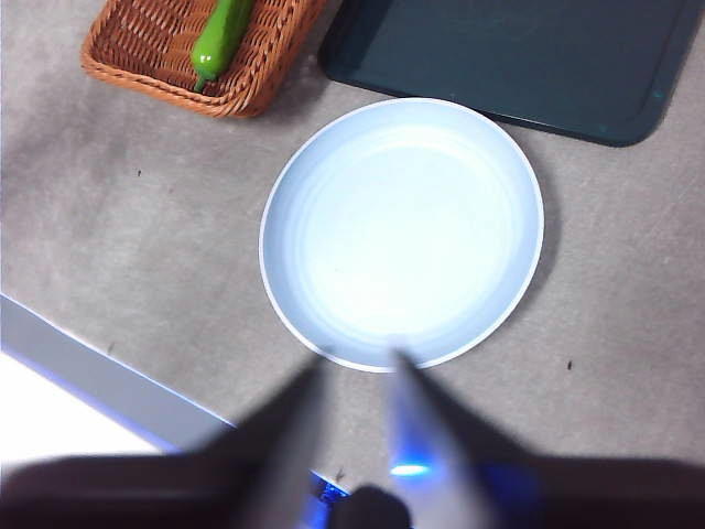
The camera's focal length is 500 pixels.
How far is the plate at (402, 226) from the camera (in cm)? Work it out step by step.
True span ≈ 19.7 cm
Opposite edges: (260, 234), (542, 234)
Span in pixels = 542 − 260 = 282 px
Distance from the camera = focal length × true span ÷ span in pixels = 500 × 19.7 ÷ 282 = 34.9 cm
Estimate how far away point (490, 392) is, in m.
0.316
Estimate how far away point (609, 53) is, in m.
0.353
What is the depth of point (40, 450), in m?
0.406
